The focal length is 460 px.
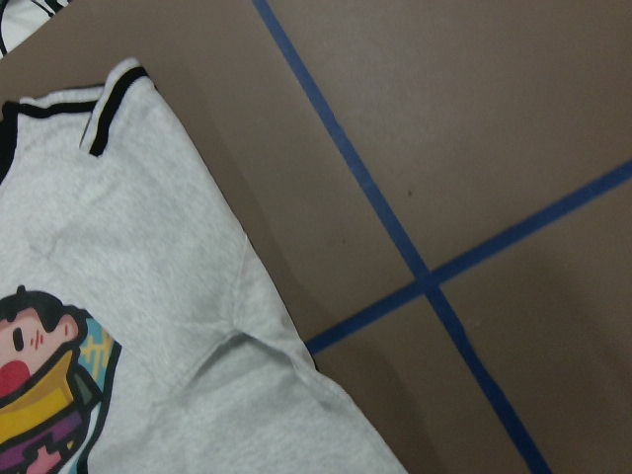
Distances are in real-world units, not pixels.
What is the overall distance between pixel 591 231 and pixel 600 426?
109 millimetres

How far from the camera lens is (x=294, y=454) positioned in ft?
0.957

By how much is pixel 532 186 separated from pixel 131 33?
35.9 centimetres

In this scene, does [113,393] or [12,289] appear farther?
[12,289]

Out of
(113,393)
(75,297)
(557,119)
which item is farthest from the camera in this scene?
(75,297)

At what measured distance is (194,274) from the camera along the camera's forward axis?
1.071ft

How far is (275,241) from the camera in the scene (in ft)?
1.074

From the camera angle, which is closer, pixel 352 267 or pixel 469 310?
pixel 469 310

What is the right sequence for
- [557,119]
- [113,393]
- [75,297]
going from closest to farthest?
[557,119] < [113,393] < [75,297]

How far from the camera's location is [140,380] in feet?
1.095

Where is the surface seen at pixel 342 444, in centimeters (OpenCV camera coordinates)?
(1.5, 13.1, 28.5)

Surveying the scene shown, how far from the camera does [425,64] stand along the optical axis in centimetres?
32.0

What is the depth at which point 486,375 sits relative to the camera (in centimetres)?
26.9

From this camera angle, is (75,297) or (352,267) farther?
(75,297)

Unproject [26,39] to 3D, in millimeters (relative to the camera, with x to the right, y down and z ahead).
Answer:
(-289, -194, 450)

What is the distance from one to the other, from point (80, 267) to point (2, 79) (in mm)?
230

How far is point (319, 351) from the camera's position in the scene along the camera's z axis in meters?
0.302

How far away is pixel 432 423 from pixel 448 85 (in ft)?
0.719

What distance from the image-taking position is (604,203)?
0.270m

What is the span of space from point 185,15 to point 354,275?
272 millimetres

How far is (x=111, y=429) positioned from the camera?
1.093ft

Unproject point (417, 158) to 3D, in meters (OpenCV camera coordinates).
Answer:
(0.067, -0.052, 0.308)

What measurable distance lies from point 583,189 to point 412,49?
14.8cm
